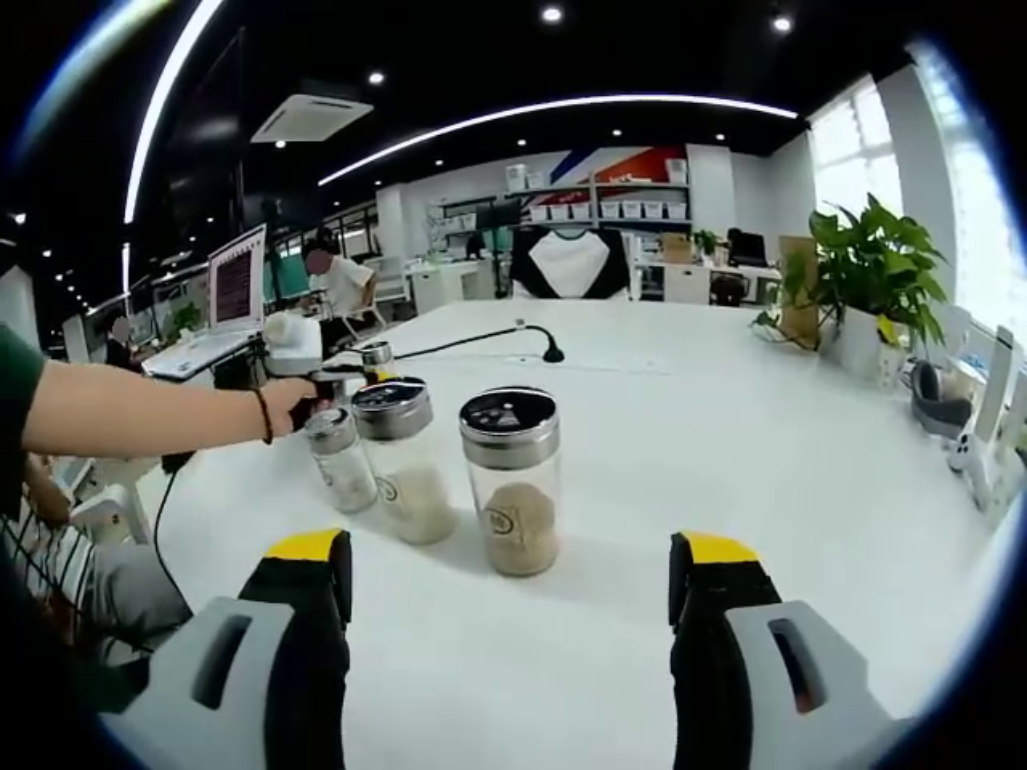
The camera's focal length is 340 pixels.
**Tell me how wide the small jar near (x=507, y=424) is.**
Approximately 4.8 cm.

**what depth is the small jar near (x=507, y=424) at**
It's 16.4 cm away.

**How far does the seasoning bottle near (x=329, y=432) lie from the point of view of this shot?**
I'd estimate 24.0 cm.

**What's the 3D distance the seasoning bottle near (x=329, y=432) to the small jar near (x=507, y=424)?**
Best guess: 16.2 cm.

